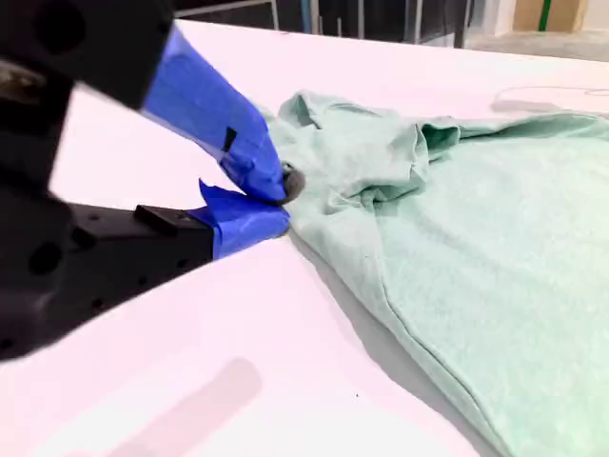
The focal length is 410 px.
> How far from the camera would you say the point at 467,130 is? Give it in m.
0.28 m
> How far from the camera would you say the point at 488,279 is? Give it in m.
0.17 m
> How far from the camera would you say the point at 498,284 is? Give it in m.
0.16 m
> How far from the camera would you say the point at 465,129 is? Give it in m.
0.28 m
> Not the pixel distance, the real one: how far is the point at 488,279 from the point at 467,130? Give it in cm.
15 cm
